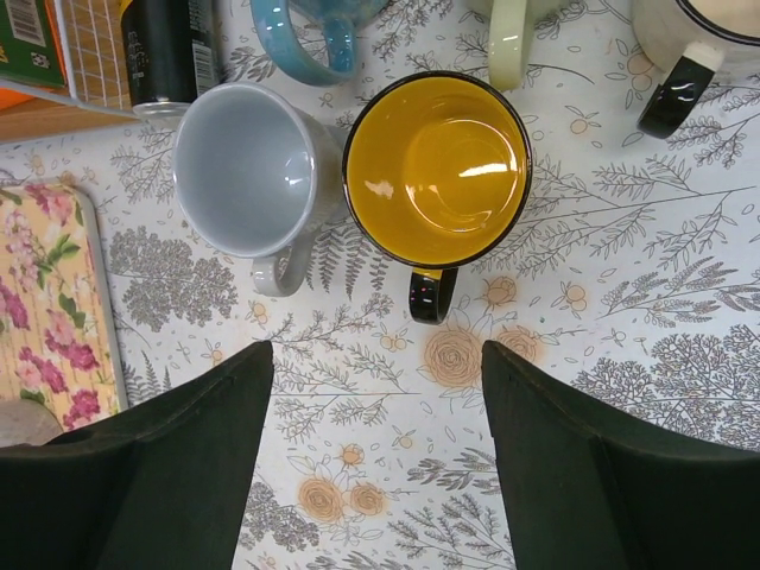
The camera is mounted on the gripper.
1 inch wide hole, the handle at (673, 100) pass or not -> yes
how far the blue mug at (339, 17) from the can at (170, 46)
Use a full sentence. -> The blue mug at (339, 17) and the can at (170, 46) are 4.2 inches apart.
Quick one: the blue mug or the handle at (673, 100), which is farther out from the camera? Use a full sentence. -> Depth comparison of the handle at (673, 100) and the blue mug: the farther is the blue mug.
